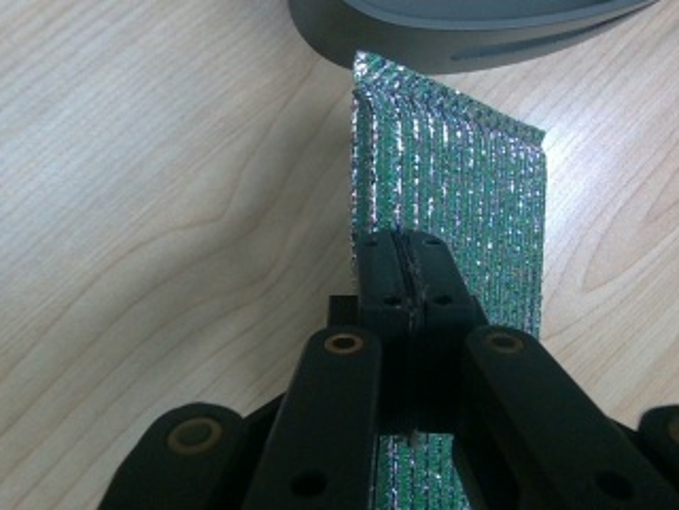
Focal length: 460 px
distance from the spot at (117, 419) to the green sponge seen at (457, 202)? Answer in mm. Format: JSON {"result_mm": 131}
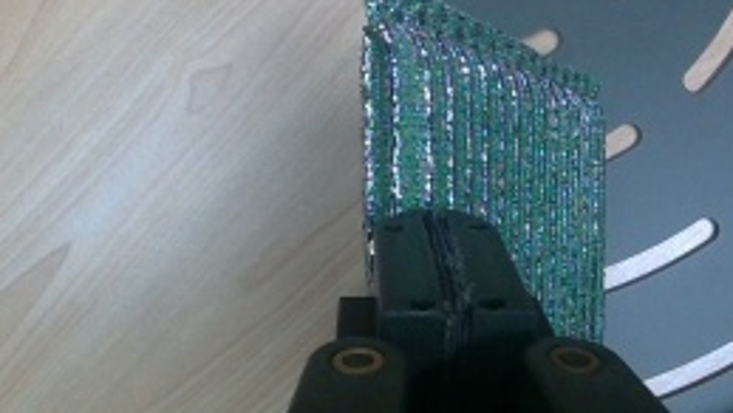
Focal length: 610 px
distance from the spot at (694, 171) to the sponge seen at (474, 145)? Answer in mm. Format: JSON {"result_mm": 104}
